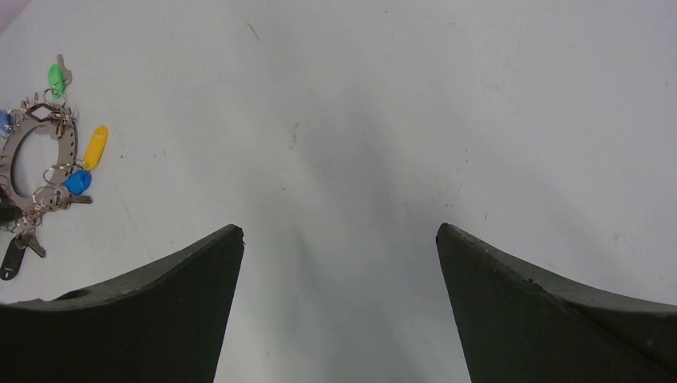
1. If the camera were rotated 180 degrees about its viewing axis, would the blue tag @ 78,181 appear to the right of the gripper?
yes
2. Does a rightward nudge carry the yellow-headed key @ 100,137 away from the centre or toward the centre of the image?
toward the centre
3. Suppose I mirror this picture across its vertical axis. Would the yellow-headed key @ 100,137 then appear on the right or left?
right
